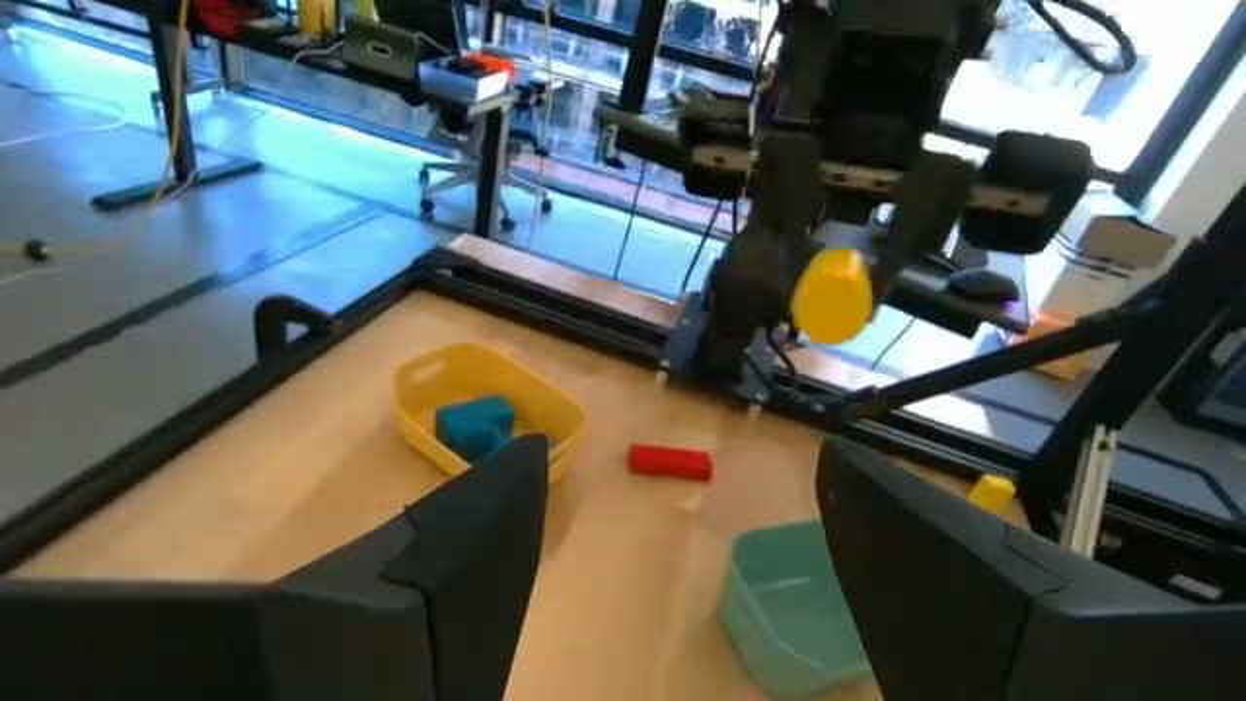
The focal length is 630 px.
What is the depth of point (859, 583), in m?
0.09
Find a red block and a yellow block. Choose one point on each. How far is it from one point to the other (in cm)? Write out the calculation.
Red block: pixel (651, 458), depth ≈ 56.4 cm
Yellow block: pixel (832, 300), depth ≈ 31.3 cm
Offset across the image ≈ 14.4 cm
Depth offset = 56.4 − 31.3 = 25.1 cm
Distance = √(offset across the image² + depth offset²) = √(14.4² + 25.1²) = 28.9 cm
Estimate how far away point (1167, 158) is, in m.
2.71
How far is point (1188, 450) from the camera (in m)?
2.68
